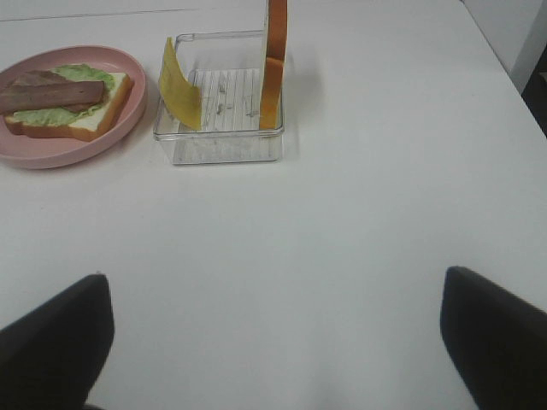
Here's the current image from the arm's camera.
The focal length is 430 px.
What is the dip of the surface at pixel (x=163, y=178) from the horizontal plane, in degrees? 0
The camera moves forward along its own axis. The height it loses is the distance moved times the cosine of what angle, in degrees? 38
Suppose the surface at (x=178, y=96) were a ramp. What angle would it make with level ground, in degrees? 71
